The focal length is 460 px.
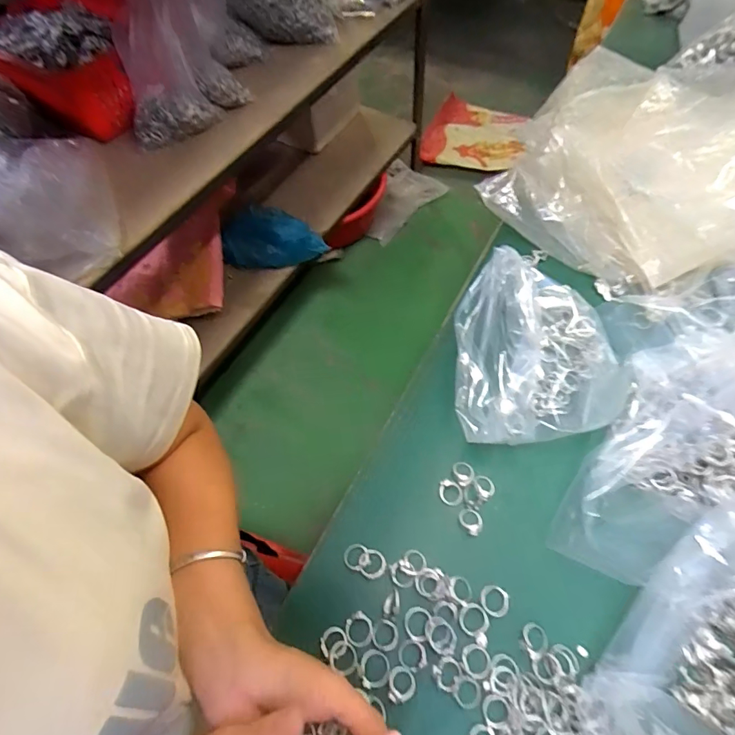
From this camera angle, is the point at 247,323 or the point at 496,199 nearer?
the point at 496,199

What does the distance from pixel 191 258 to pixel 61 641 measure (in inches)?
42.39

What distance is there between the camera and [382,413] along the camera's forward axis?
1.295m

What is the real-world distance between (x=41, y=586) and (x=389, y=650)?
25.8cm

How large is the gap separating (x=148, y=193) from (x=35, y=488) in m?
0.874

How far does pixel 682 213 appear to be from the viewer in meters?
0.526

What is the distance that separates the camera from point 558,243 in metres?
0.537

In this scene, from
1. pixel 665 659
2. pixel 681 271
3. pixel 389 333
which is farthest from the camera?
pixel 389 333

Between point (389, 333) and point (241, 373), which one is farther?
point (389, 333)

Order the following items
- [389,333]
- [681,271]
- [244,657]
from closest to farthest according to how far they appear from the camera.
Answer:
[244,657] → [681,271] → [389,333]

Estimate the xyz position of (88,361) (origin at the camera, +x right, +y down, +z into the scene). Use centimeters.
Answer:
(-13.8, -0.3, 22.5)

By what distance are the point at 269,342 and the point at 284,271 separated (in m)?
0.226

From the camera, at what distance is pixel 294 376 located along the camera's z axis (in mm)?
1321

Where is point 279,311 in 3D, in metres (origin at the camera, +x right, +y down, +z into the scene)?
(-0.257, -0.165, 1.332)

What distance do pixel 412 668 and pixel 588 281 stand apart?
44.2cm

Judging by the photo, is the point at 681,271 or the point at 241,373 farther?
the point at 241,373

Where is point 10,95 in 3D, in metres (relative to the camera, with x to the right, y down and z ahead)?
(-0.655, -0.499, 0.836)

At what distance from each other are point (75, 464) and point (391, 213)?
1448mm

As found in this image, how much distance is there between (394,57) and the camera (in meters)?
1.754

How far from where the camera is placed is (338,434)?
4.153 ft

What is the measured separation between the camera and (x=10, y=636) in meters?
0.178

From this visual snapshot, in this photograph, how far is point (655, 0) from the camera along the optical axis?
787 mm

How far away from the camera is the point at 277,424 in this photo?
1.259 meters
